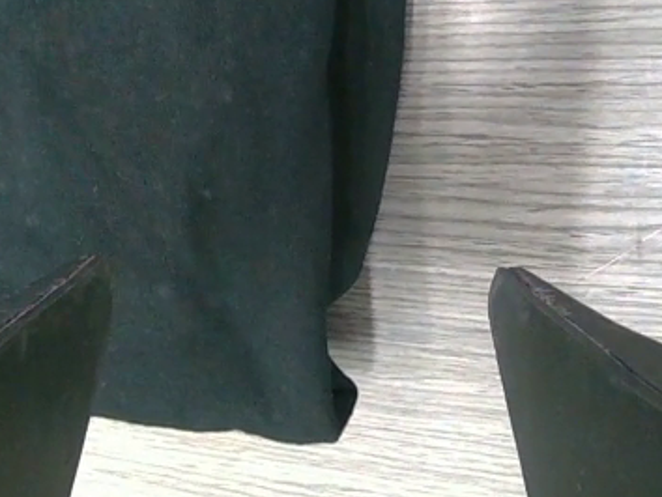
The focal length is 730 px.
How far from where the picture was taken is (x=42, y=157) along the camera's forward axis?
0.621 ft

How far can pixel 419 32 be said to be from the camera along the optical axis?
17.6 cm

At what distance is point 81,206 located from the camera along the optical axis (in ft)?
0.62

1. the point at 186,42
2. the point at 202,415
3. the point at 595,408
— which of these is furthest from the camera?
the point at 202,415

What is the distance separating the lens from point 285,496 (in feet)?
0.77

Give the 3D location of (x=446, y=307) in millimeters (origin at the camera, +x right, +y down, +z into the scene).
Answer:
(31, 15, 199)

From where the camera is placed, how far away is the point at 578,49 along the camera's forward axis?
6.63 inches

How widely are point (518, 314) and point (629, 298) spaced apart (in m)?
0.07

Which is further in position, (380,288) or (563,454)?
(380,288)

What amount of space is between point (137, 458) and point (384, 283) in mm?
108

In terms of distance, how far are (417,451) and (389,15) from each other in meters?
0.12

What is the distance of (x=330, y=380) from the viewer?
0.18 m

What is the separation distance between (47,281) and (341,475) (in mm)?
130

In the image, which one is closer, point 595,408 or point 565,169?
point 595,408

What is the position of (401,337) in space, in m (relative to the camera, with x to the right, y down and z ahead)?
(0.019, 0.024, 0.205)

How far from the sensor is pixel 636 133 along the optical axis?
0.562 feet

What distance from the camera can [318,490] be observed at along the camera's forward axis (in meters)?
0.23

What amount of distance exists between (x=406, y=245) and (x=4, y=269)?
4.42 inches

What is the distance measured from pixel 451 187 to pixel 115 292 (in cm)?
9.2

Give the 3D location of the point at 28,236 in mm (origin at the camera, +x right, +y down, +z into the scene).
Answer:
(-83, -3, 198)

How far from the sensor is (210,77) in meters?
0.17

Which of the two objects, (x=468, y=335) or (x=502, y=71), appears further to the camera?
(x=468, y=335)

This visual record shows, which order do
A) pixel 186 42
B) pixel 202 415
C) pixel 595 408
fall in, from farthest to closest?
pixel 202 415
pixel 186 42
pixel 595 408
